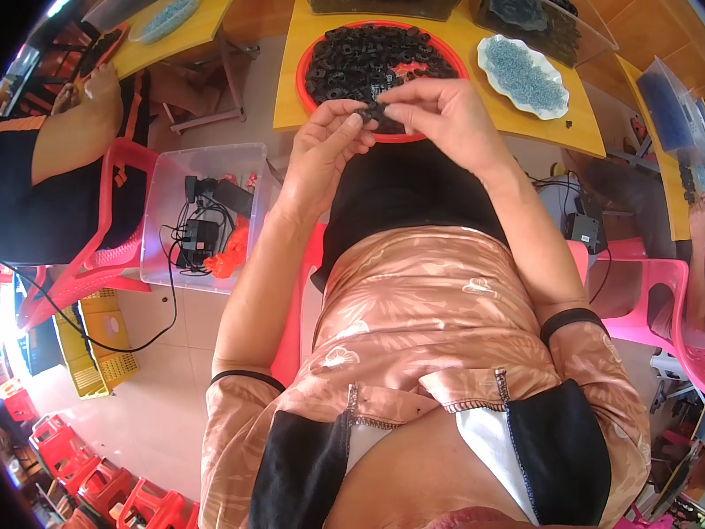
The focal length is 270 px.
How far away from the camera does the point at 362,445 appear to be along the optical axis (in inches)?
6.35

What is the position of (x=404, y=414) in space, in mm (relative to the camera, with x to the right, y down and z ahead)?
(36, 110, 177)

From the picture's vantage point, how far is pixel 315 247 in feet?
1.461

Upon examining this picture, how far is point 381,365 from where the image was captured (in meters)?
0.211

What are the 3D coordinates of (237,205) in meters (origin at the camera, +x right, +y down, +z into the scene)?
(-0.266, -0.135, 0.583)

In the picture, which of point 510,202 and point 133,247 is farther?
point 133,247

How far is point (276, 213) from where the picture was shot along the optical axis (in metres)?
0.272

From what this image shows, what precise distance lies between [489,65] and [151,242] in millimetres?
768

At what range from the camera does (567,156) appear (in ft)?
2.590

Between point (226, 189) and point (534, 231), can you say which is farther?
point (226, 189)

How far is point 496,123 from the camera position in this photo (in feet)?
1.111

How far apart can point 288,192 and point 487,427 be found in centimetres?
26.7

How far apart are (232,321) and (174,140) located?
979mm

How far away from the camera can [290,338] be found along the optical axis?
0.352m

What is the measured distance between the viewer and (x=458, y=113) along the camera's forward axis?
0.196 m

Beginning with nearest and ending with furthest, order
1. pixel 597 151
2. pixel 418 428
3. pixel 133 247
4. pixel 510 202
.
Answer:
pixel 418 428
pixel 510 202
pixel 597 151
pixel 133 247

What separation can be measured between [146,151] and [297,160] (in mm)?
555

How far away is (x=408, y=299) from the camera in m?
0.267

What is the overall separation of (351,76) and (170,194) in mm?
526

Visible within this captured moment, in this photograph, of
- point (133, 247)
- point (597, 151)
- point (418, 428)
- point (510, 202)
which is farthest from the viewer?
point (133, 247)

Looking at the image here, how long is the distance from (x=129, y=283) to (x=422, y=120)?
1141mm

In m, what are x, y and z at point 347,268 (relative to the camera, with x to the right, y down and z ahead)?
(-0.006, 0.005, 0.358)
